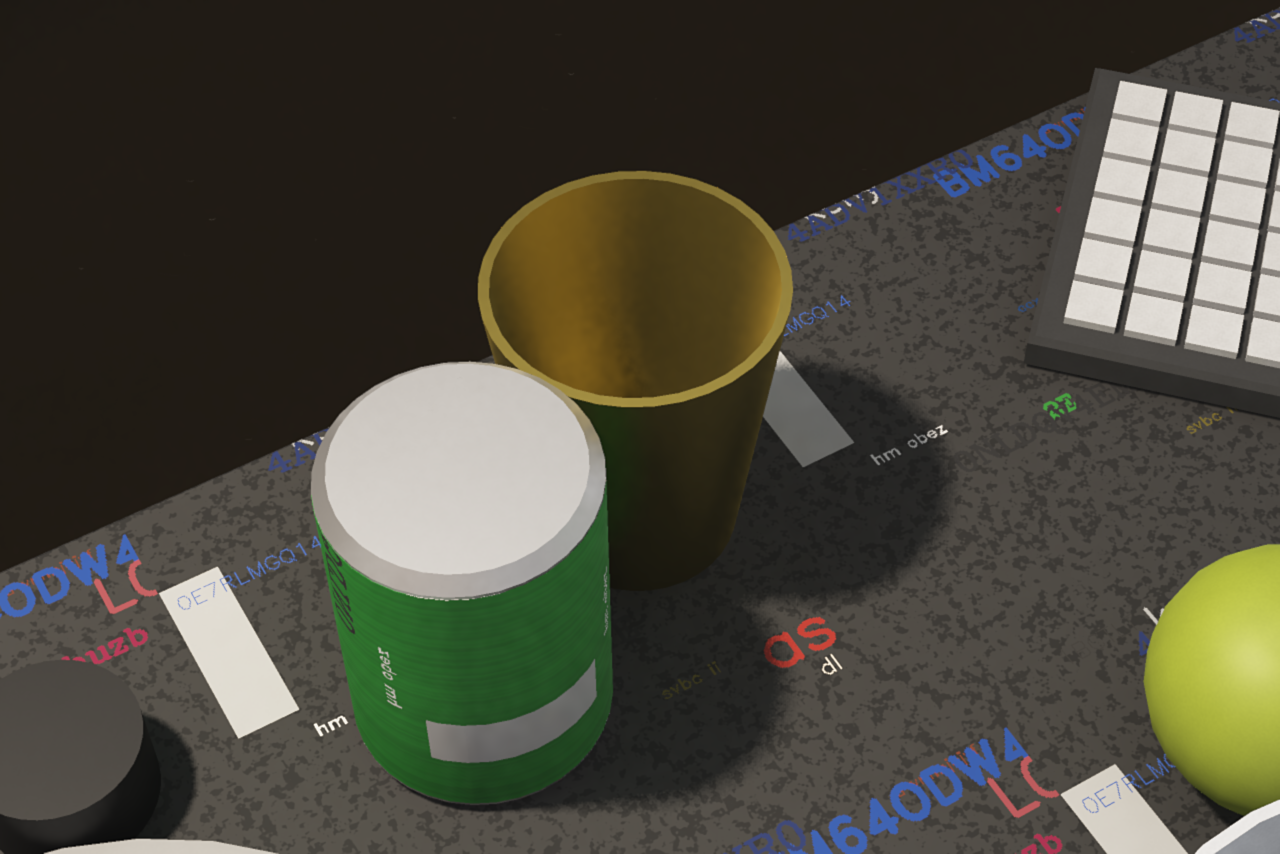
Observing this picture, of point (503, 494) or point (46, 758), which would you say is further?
point (46, 758)

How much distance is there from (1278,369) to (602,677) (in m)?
0.242

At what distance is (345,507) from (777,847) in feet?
0.522

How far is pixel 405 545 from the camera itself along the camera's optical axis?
567 mm

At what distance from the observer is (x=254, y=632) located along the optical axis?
0.682m

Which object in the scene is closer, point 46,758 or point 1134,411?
point 46,758

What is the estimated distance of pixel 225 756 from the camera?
65.7cm

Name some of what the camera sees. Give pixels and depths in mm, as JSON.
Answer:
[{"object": "cup", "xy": [648, 329], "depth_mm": 692}]

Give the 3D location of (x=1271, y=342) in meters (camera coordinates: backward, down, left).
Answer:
(-0.726, -0.026, -0.197)

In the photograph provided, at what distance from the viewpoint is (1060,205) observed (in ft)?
2.578

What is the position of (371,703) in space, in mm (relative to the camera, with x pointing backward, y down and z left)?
(-622, 74, 72)

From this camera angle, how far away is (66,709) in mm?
633

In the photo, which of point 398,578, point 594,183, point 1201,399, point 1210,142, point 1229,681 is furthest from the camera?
point 1210,142

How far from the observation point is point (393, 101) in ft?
2.901

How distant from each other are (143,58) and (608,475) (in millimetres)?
276

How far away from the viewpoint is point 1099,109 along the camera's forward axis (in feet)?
2.606

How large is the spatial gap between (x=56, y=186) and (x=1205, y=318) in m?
0.399

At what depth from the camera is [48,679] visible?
0.639m
